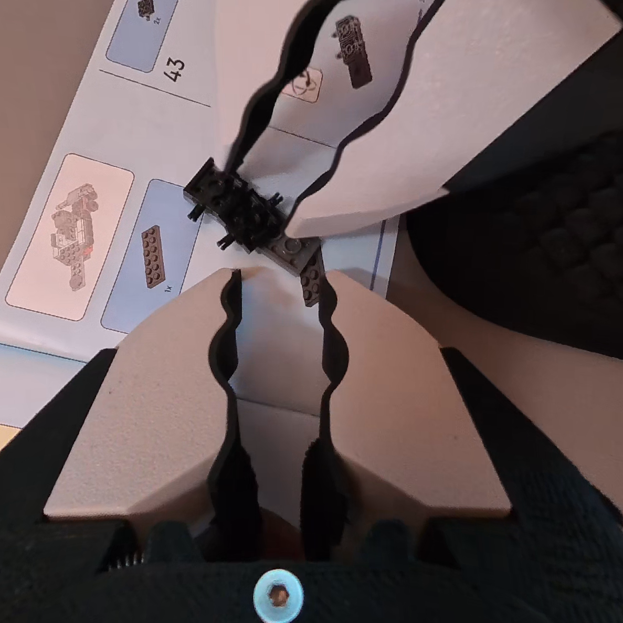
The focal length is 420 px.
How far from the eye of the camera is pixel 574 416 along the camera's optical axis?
17.1 centimetres

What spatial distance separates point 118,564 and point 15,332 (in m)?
0.096

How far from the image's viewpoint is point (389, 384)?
0.086 meters

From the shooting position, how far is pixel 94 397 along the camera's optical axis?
3.11 inches

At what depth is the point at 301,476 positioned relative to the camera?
139mm

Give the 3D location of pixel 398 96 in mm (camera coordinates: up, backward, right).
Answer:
(47, -95, 19)

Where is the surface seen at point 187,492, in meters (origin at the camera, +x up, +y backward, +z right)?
(-0.028, -0.065, -0.020)

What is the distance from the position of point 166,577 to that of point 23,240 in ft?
0.400

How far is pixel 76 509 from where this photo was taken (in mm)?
61

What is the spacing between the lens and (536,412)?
167mm

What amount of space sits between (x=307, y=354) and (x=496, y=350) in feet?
0.247

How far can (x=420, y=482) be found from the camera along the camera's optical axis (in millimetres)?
68

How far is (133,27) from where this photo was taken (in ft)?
0.505

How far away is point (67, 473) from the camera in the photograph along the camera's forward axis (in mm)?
65

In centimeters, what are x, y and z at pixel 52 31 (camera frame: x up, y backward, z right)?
(10.1, -14.5, -9.4)

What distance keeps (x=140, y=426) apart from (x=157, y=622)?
34mm
